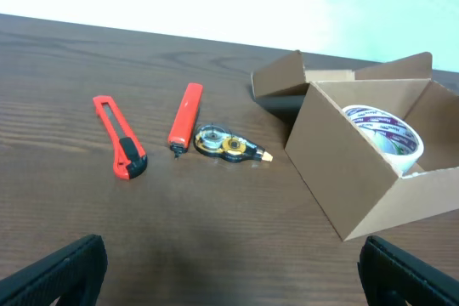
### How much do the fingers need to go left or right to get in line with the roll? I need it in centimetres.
right 17.8

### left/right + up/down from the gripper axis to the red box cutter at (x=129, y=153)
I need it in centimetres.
left 10.7, then down 5.6

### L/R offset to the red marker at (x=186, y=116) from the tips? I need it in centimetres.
left 5.1

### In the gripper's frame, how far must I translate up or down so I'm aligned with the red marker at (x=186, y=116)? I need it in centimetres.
down 2.9

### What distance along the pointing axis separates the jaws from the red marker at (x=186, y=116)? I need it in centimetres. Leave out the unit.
23.4

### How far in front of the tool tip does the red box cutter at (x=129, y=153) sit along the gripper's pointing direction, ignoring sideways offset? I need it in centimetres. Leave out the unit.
19.1

